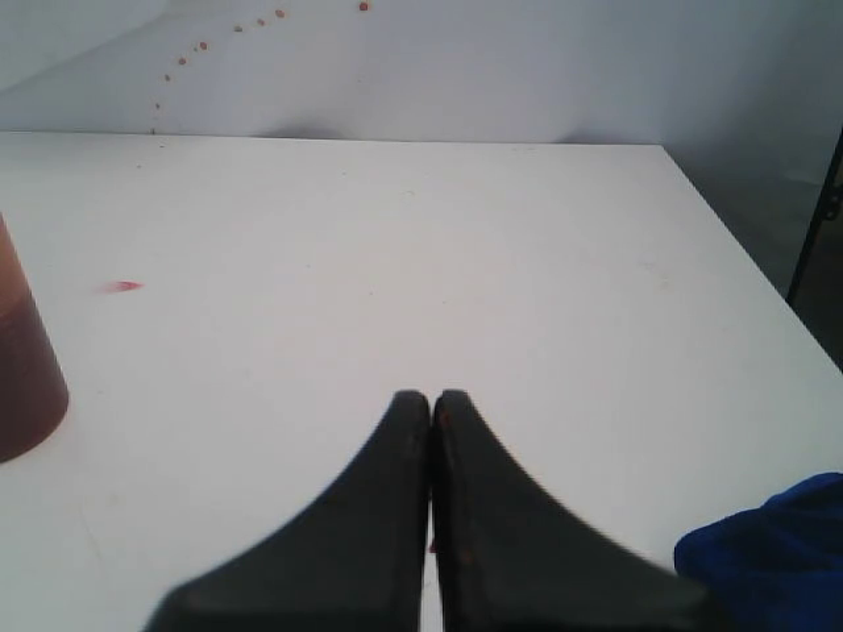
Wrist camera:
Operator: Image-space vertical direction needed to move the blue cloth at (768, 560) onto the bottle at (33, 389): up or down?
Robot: up
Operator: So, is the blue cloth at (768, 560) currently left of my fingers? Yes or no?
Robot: no
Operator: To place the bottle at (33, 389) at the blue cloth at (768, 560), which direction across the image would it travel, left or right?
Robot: right
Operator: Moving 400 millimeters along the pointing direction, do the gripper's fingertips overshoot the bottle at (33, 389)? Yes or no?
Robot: yes
